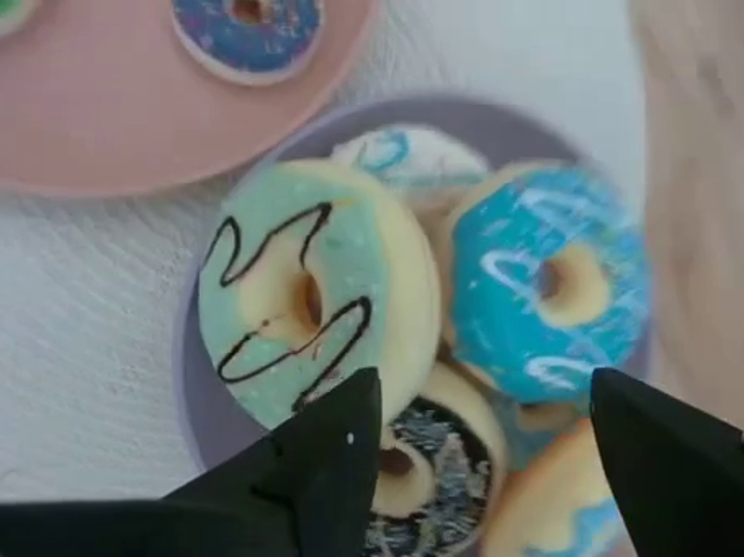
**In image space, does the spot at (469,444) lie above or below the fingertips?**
Below

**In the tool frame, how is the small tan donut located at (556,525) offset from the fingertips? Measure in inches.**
Right 1.0 inches; down 2.6 inches; forward 1.2 inches

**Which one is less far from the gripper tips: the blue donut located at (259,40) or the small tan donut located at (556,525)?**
The small tan donut

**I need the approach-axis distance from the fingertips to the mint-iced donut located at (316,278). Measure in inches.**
1.5 inches

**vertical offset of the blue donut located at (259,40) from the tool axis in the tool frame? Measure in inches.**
Up 2.9 inches

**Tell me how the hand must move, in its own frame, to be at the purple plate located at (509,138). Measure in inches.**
Right 0.7 inches; up 1.6 inches; forward 4.8 inches

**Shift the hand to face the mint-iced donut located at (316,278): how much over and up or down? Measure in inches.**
Left 1.7 inches; up 0.4 inches

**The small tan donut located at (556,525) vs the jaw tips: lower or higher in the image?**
Lower

